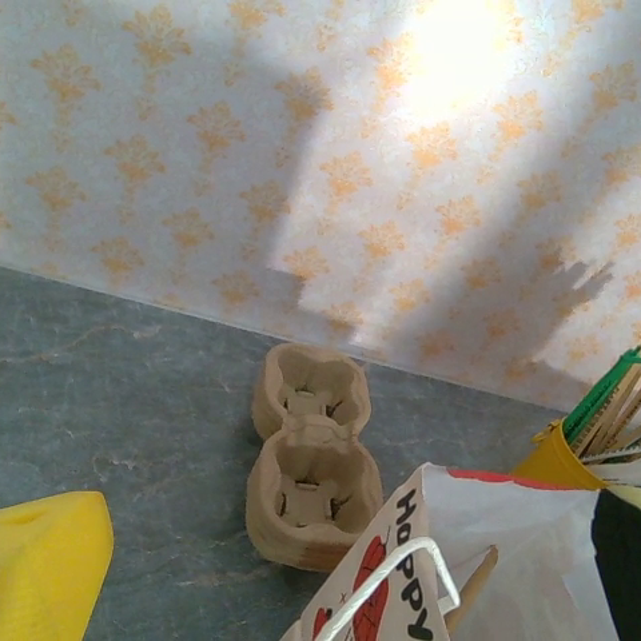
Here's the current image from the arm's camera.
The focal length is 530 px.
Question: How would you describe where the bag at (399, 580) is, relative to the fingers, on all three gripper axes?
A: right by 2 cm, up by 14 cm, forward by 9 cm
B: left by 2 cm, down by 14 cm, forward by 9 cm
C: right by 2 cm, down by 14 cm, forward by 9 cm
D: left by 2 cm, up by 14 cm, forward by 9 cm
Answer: C

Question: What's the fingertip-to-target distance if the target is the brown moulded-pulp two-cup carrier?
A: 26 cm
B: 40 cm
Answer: B

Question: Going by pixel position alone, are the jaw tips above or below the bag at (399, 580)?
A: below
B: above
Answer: B

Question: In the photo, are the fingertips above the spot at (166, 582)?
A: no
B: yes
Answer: B

